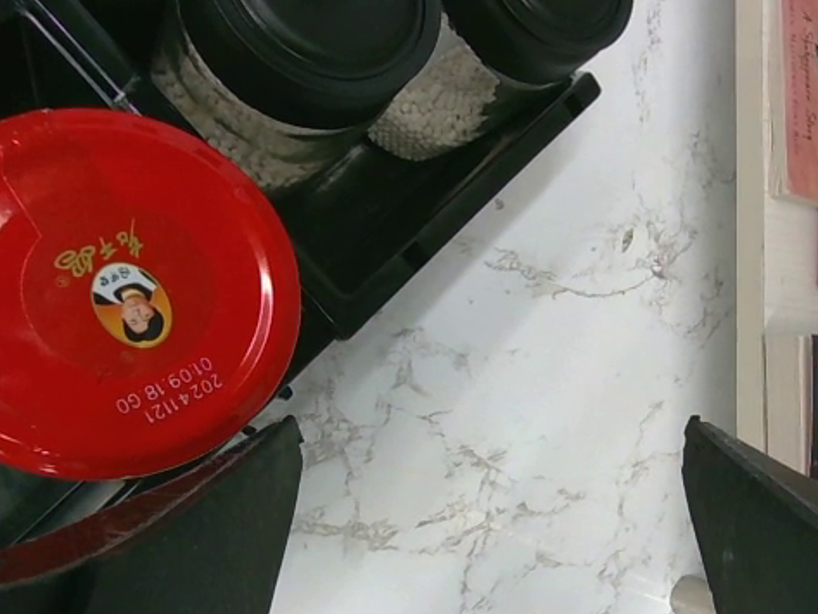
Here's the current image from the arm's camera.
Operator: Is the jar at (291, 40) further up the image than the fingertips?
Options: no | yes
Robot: yes
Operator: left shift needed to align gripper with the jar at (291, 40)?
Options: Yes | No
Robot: Yes
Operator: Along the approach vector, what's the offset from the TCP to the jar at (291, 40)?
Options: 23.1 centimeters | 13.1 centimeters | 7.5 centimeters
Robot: 7.5 centimeters
